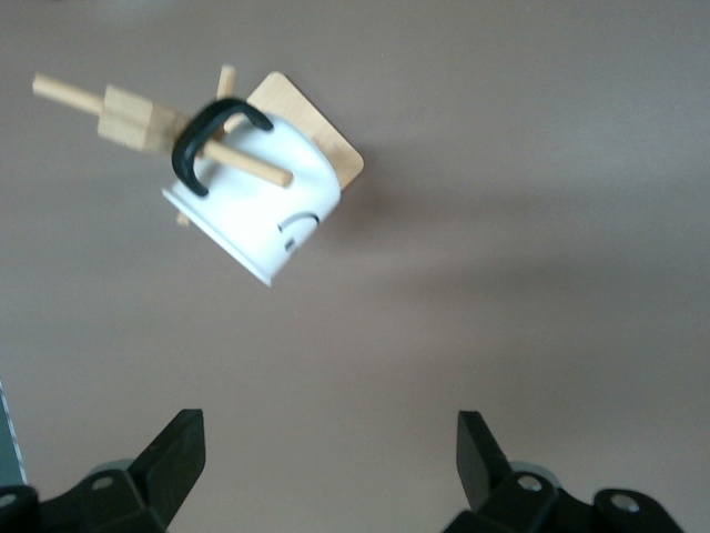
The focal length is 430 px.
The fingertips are 41.1cm off the table.
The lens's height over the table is 56.1cm.
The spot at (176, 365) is 0.0cm above the table.
